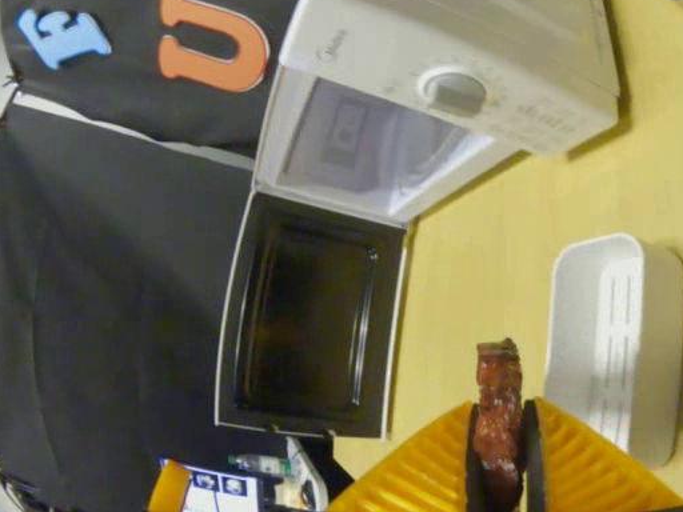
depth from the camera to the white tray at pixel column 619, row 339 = 212 mm
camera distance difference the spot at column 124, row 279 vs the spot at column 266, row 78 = 353 mm
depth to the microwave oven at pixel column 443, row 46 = 210 mm
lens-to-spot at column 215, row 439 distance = 1275 mm
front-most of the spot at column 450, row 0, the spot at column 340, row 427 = The spot at column 450, row 0
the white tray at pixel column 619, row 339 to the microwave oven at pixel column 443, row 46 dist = 226 mm
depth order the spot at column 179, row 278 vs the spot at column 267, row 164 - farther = The spot at column 179, row 278
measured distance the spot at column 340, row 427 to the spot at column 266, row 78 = 816 mm
